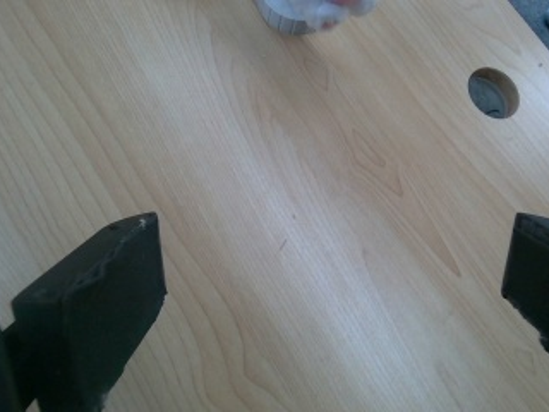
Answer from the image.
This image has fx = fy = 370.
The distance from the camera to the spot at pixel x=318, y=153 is 0.274 meters.
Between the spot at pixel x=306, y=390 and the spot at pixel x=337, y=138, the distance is 0.176 meters.
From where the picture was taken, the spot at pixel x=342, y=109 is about 0.287 meters away.
